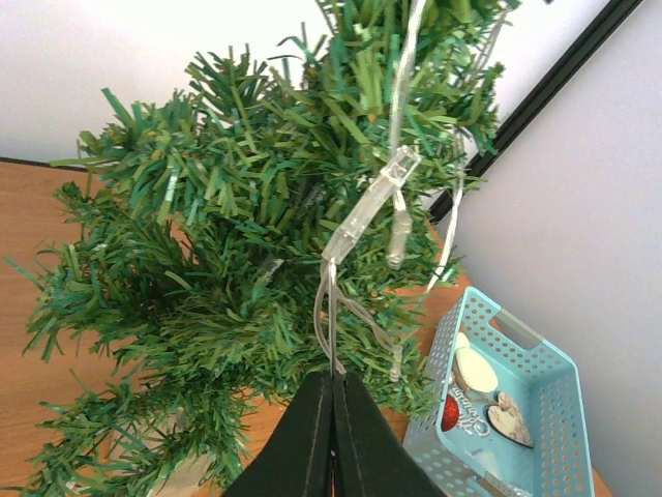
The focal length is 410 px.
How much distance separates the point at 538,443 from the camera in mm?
570

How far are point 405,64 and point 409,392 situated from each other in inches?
6.62

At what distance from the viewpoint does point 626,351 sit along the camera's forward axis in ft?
2.122

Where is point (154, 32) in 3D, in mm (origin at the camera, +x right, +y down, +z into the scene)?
(-197, -247, 457)

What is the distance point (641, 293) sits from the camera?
0.634 metres

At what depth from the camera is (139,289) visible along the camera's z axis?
19.2 cm

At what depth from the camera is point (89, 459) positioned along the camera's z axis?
162 millimetres

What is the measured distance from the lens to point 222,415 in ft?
0.825

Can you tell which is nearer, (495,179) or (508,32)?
(508,32)

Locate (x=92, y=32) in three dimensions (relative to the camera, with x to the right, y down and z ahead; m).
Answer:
(-0.256, -0.236, 0.436)

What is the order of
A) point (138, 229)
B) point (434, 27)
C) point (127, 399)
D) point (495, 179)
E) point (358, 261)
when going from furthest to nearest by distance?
point (495, 179) → point (138, 229) → point (127, 399) → point (358, 261) → point (434, 27)

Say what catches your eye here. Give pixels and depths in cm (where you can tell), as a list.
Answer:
- heart (509,416): 58.5 cm
- green branches (207,259)
- clear bulb (372,202)

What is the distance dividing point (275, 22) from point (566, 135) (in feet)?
1.851

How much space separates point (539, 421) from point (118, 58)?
74.6 centimetres

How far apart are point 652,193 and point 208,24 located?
692mm

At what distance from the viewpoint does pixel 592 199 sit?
2.293ft

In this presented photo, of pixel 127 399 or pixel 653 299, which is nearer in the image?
pixel 127 399

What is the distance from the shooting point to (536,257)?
776 millimetres
